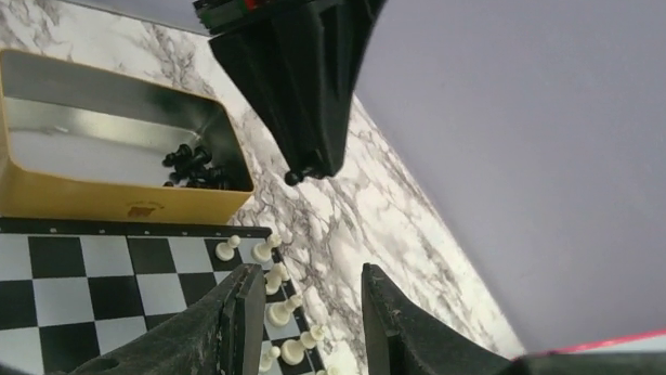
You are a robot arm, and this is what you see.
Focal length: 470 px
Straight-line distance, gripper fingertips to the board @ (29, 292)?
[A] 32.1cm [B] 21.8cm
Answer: [B]
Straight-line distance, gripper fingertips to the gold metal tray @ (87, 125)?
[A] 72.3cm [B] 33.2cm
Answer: [B]
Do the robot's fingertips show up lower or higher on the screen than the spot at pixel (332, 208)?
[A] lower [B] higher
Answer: [A]
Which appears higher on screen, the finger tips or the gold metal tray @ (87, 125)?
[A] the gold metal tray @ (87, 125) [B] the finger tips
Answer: [A]
